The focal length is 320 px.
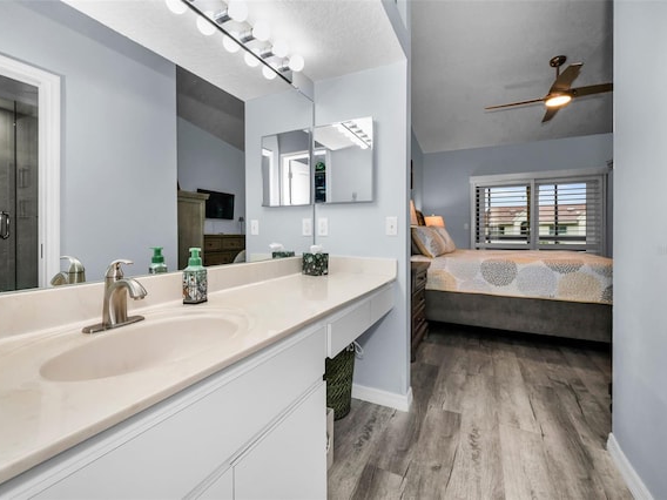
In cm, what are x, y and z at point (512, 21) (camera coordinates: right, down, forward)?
(176, -225, 327)

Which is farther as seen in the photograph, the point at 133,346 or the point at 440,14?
the point at 440,14

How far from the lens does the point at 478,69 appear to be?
402cm

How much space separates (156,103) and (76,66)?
9.5 inches

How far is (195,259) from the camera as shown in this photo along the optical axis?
3.71ft

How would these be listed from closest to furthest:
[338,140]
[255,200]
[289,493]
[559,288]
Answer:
[289,493] < [255,200] < [338,140] < [559,288]

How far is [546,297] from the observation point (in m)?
2.83

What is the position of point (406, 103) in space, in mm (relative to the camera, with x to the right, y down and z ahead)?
(396, -795, 1782)

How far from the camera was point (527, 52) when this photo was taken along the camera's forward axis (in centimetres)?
366

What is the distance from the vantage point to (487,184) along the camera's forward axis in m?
6.08

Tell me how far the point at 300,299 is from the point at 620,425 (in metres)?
1.51

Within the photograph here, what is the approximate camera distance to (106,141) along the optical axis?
90 centimetres

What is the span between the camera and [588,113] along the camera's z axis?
16.0 feet

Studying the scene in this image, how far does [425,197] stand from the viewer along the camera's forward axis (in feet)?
21.3

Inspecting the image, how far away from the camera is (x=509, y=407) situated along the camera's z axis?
190 cm

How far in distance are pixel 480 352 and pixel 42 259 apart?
2.90 metres

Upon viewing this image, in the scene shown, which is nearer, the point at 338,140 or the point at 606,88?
the point at 338,140

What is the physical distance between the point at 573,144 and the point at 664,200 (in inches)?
217

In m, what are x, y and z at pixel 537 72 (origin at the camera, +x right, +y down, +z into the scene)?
(2.44, -2.13, 3.99)

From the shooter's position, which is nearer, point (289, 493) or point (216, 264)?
point (289, 493)

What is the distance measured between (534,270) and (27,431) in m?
3.30

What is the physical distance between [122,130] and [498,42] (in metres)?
4.01

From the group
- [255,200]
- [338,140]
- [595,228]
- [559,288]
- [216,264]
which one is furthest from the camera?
[595,228]
